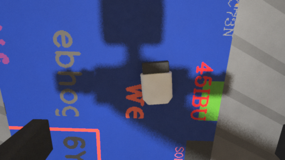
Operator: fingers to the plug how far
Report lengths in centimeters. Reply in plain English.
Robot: Approximately 10 centimetres.
